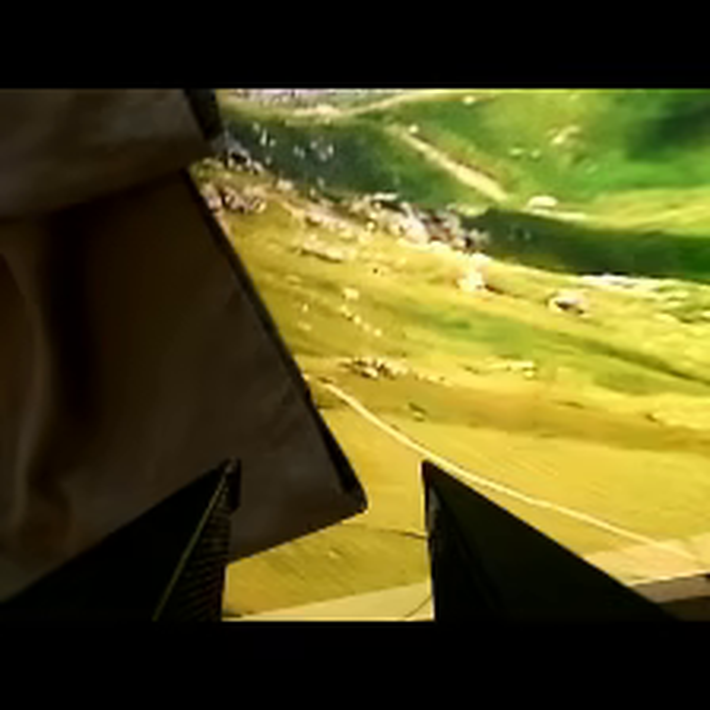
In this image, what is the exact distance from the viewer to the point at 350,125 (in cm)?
27.8

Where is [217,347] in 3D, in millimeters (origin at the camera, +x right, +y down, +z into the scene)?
(-38, -20, 299)

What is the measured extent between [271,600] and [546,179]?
202 millimetres

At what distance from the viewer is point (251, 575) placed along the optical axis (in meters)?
0.32

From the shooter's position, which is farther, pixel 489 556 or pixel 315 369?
pixel 315 369

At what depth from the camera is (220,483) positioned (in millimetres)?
150

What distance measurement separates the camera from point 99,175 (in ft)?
0.98

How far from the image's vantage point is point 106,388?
32.4 cm

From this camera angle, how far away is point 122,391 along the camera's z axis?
322 mm

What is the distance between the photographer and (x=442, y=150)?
26.7cm

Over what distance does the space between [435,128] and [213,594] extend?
194 mm

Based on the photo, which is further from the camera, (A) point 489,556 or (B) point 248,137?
(B) point 248,137

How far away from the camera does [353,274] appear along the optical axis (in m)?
0.28

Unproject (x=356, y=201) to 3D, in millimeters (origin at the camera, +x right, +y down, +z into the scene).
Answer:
(18, -75, 281)

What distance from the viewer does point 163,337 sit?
0.31 meters

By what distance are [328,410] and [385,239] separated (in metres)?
0.07

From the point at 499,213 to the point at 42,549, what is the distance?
0.25 m

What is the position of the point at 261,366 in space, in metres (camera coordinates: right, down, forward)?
(-0.020, -0.011, 0.292)

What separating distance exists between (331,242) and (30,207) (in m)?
0.13

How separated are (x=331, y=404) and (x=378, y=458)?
0.03 m

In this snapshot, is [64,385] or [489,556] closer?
[489,556]
